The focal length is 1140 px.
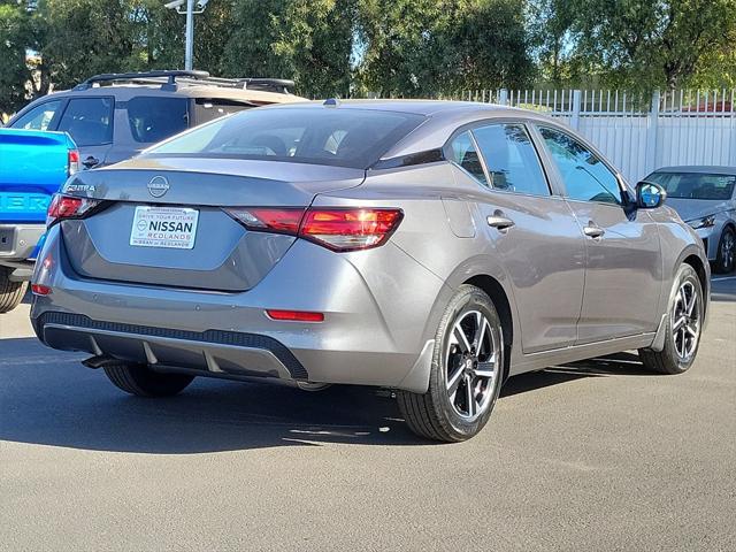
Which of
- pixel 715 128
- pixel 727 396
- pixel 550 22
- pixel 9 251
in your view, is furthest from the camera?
pixel 550 22

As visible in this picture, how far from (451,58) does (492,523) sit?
1067 inches

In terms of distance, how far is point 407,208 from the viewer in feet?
16.2

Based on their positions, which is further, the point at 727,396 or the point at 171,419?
the point at 727,396

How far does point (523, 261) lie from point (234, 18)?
29645mm

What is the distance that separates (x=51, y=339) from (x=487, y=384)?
6.78 feet

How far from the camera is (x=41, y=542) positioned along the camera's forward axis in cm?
391

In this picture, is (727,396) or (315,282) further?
(727,396)

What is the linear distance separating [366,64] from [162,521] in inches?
1138

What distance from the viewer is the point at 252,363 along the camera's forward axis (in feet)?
15.6

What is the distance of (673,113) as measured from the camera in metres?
20.4

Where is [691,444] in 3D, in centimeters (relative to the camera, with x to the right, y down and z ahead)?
(158, 82, 557)

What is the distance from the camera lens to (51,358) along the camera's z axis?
7.24 m

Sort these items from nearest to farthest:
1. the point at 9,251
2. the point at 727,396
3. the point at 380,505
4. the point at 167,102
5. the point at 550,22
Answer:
the point at 380,505, the point at 727,396, the point at 9,251, the point at 167,102, the point at 550,22

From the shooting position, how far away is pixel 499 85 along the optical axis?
31.5 metres

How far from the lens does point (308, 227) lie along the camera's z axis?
185 inches

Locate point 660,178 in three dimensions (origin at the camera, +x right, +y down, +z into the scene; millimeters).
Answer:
(4228, -1404, 16500)

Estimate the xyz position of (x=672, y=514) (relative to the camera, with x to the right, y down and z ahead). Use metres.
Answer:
(1.18, 0.92, 4.42)

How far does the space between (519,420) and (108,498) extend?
238 centimetres

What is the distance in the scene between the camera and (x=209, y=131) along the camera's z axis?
5938 millimetres

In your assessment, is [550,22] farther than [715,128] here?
Yes

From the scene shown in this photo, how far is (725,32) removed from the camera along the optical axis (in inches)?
972

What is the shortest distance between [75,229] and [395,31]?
26.8 metres
